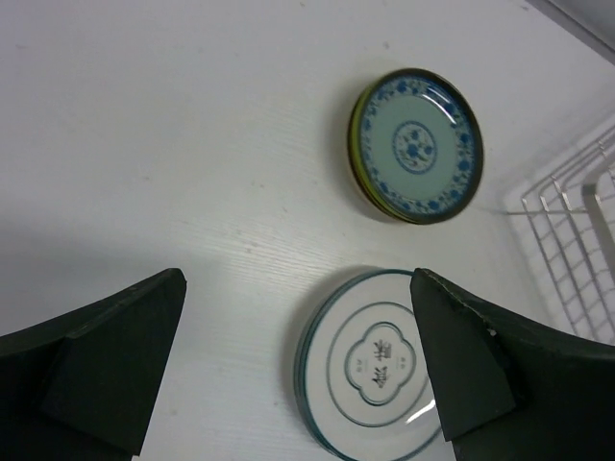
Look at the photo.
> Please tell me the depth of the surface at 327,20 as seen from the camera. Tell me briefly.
The range from the camera to the surface at 327,20 is 36.2 cm.
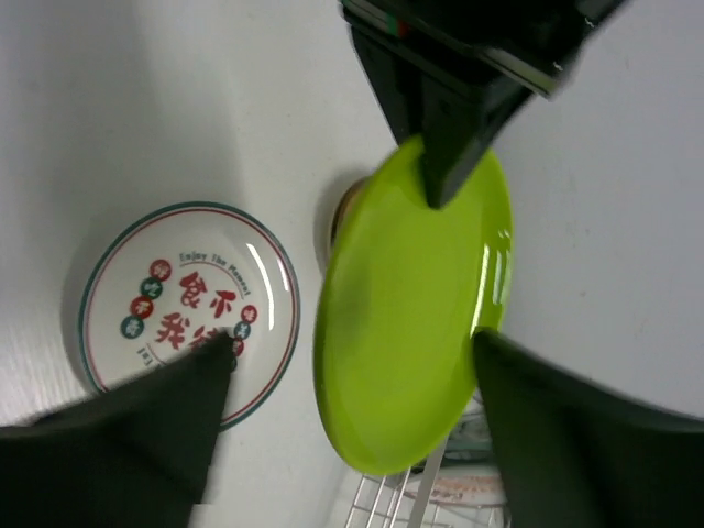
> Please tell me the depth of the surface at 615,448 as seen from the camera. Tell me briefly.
The range from the camera to the surface at 615,448 is 6.7 cm.
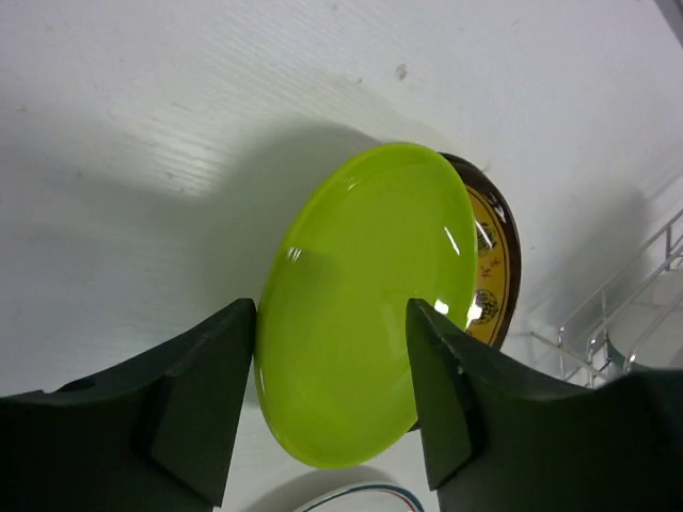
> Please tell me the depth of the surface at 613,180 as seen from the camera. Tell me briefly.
The range from the camera to the surface at 613,180 is 34.6 cm.
